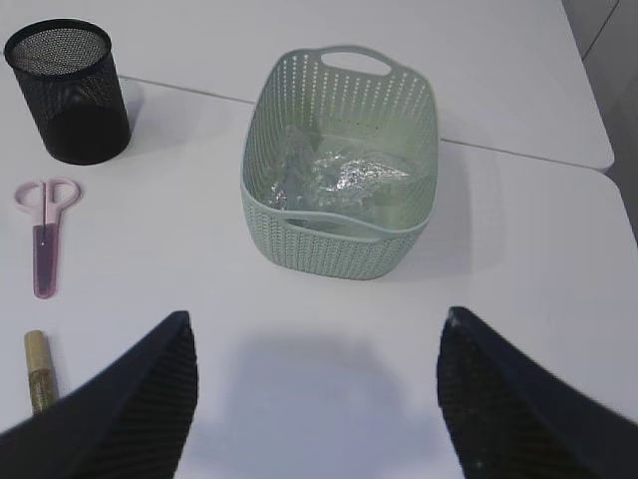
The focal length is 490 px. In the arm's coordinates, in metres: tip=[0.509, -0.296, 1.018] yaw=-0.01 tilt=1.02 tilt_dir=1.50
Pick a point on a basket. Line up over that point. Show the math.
Basket: pixel (344, 240)
Where the gripper would land: (269, 467)
Error right in the picture ≈ 0.046 m
Error up in the picture ≈ 0.140 m
Picture right, in the arm's axes = (cos(yaw), sin(yaw)) = (cos(-0.01), sin(-0.01)) = (1.000, -0.010)
Picture up, in the arm's axes = (-sin(yaw), cos(yaw)) = (0.010, 1.000)
Move = error right × picture right + error up × picture up = 0.046 × (1.000, -0.010) + 0.140 × (0.010, 1.000) = (0.047, 0.140) m
New position = tip + move = (0.509, -0.296) + (0.047, 0.140) = (0.556, -0.156) m
Distance to move = √(0.047² + 0.140²) = 0.148 m
Lined up before moving (within 0.02 m)? 0.148 ≥ 0.02, so no
